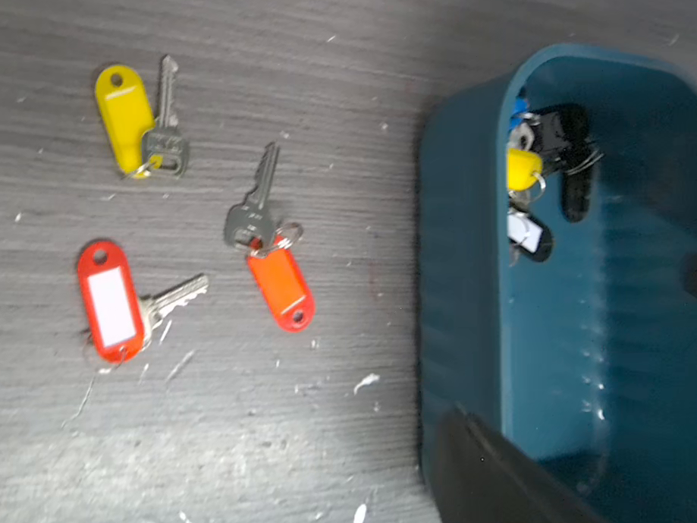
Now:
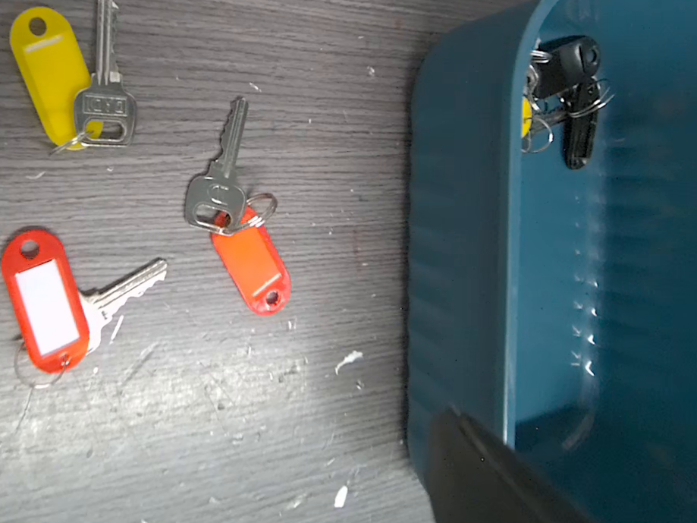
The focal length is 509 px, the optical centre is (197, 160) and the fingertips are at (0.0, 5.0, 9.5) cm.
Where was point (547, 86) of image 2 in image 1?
[543, 145]
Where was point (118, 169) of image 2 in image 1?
[172, 196]
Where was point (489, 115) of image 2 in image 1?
[480, 160]
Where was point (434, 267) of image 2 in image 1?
[440, 296]
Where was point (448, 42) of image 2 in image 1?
[448, 104]
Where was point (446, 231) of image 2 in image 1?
[450, 263]
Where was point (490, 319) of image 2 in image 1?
[487, 337]
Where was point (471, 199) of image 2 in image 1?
[468, 233]
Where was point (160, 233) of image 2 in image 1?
[204, 252]
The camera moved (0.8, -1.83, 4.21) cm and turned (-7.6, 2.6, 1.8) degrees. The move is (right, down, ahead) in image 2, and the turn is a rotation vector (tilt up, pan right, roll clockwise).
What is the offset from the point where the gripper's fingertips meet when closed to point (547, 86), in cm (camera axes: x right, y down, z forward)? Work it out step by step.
In image 1: (543, 145)
Lens distortion: small
With the camera's turn undone = (543, 145) rotated by (7.6, -2.6, -1.8) degrees = (513, 68)
Parallax in x = 513 - 547 = -34 px
Pixels from centre = 513 - 197 = 316 px
Depth = (focal length * move right - pixels from centre * move ahead) / parallax = (509 * 0.8 - 316 * 4.21) / (-34) = (407.2 - 1330.36) / (-34) = -923.16 / (-34) = 27.2 cm
Right of the camera: about 18.7 cm
Down from the camera: about -3.7 cm
From the fingertips = (right, down, depth) - fingertips = (18.7, -3.7, 27.2) - (0.0, 5.0, 9.5) = (18.7, -8.7, 17.7) cm
Is that point where the fingertips would close? no
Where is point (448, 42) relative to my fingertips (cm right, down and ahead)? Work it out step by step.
In image 1: (448, 104)
Lens distortion: small
With the camera's turn undone = (448, 104) rotated by (7.6, -2.6, -1.8) degrees = (423, 29)
Parallax in x = 423 - 448 = -25 px
Pixels from centre = 423 - 197 = 226 px
Depth = (focal length * move right - pixels from centre * move ahead) / parallax = (509 * 0.8 - 226 * 4.21) / (-25) = (407.2 - 951.46) / (-25) = -544.26 / (-25) = 21.8 cm
Right of the camera: about 10.7 cm
Down from the camera: about -4.7 cm
From the fingertips = (right, down, depth) - fingertips = (10.7, -4.7, 21.8) - (0.0, 5.0, 9.5) = (10.7, -9.7, 12.3) cm
Is that point where the fingertips would close? no
